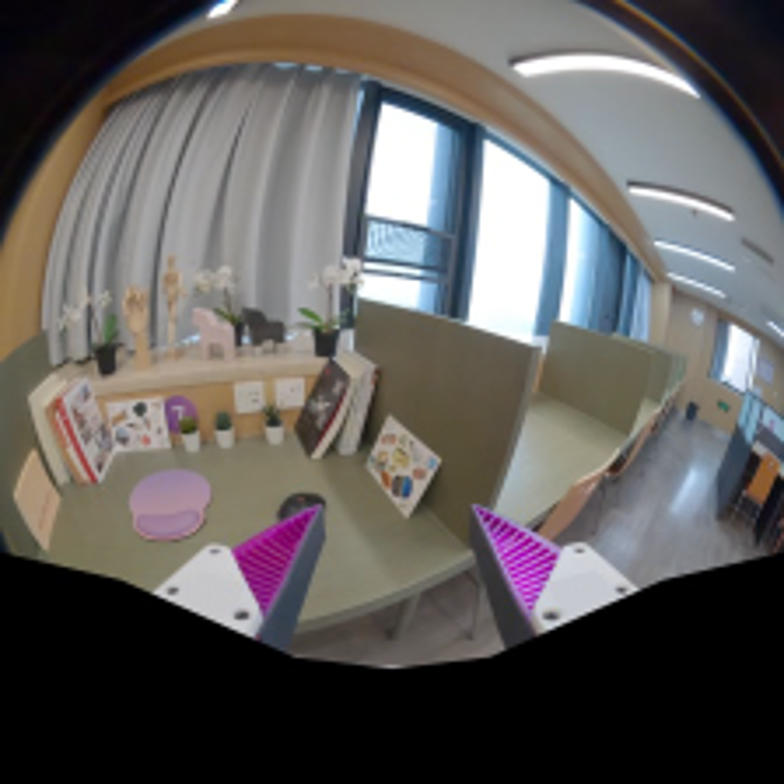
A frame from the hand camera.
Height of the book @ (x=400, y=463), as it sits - 12 cm.
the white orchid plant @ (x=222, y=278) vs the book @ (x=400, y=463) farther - The white orchid plant.
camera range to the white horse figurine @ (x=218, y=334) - 77 cm.
